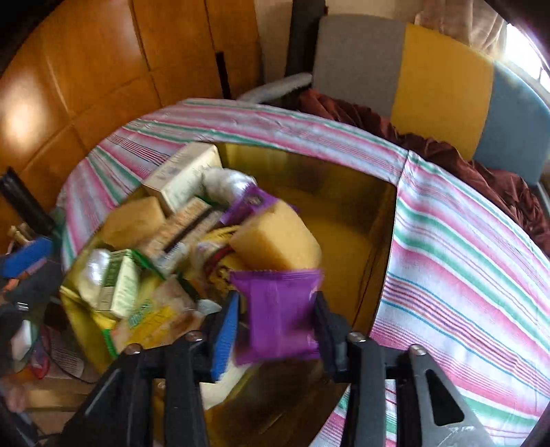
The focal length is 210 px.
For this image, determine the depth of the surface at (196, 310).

Approximately 14.3 centimeters.

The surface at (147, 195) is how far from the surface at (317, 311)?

About 24.2 centimeters, straight-line.

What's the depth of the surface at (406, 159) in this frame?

About 28.6 centimeters.

